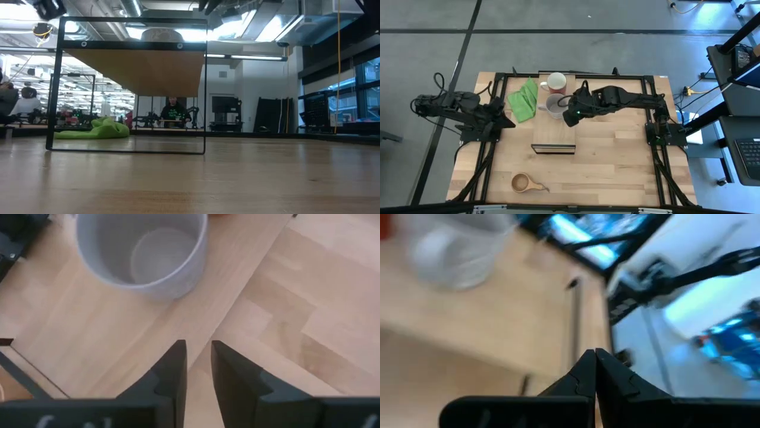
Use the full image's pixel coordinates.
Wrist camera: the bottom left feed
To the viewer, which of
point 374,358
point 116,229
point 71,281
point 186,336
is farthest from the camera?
point 374,358

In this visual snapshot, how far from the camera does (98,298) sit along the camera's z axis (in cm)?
25.6

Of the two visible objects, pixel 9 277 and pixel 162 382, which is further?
pixel 9 277

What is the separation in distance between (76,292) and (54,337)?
5.9 centimetres

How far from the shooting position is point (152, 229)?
24.1 cm

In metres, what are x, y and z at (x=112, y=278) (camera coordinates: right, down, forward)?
(-0.062, -0.034, 0.176)

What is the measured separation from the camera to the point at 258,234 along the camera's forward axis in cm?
23.7

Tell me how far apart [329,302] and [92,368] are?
14.11 inches

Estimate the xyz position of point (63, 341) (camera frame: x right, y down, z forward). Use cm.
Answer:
(-14.8, 2.4, 25.6)

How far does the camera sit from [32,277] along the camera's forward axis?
444 millimetres

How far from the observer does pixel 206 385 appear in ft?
1.226

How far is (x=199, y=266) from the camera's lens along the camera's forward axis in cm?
19.1

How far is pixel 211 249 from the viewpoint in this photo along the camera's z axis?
0.794 ft

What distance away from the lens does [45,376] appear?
253 millimetres

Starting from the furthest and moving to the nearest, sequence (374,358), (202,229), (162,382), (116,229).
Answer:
(374,358)
(116,229)
(202,229)
(162,382)

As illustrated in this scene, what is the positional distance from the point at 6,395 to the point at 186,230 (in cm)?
38.4

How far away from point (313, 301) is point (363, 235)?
134 millimetres

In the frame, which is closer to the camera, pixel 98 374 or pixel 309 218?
pixel 98 374

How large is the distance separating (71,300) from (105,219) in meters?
0.117

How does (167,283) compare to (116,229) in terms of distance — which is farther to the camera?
(116,229)

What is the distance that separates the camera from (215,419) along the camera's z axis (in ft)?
1.200

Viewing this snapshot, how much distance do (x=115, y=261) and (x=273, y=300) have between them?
26.5 cm

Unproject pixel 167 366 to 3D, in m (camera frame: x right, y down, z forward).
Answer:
(-0.008, 0.015, 0.077)
